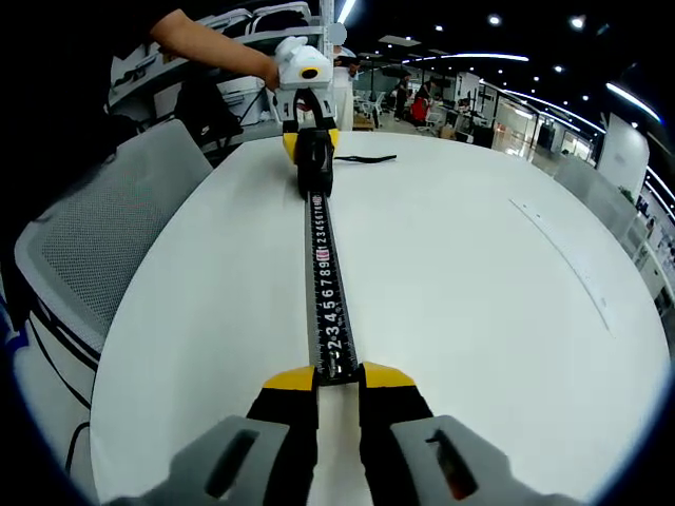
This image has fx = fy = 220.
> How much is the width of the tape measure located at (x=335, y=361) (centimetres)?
Close to 2.6 centimetres.
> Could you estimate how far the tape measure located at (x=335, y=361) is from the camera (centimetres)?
I'd estimate 11.8 centimetres.
